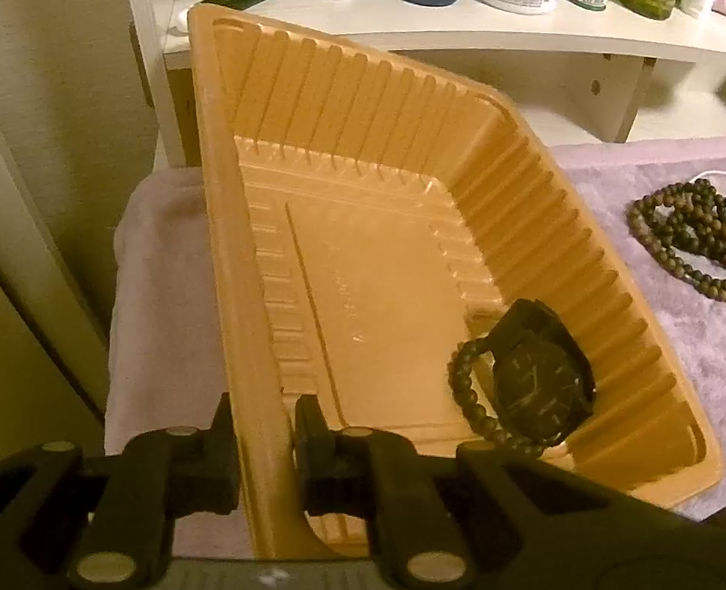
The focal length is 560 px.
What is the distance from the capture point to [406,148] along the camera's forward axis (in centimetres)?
33.7

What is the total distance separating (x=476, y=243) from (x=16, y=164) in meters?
0.40

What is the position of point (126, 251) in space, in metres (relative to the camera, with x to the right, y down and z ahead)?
(-0.147, -0.027, 0.327)

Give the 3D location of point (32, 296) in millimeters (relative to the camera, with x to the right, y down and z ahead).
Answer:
(-342, 4, 513)

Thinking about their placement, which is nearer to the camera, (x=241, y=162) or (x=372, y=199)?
(x=241, y=162)

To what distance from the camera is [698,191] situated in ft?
1.20

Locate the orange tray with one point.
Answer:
(363, 153)

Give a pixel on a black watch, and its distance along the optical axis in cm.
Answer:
(540, 387), 25.1 cm

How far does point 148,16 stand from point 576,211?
0.26m

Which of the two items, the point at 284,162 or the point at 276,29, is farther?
the point at 284,162

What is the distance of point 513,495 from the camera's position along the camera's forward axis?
7.7 centimetres

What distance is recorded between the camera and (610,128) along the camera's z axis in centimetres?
41.8

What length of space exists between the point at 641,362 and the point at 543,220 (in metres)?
0.10

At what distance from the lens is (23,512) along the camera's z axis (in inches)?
2.45

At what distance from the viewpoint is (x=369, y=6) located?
328mm

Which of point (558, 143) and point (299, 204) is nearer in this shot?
point (299, 204)

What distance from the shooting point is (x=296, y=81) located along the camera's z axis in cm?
28.8

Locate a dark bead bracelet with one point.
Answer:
[468,395]

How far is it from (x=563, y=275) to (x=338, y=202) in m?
0.13

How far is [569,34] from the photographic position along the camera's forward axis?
326 mm
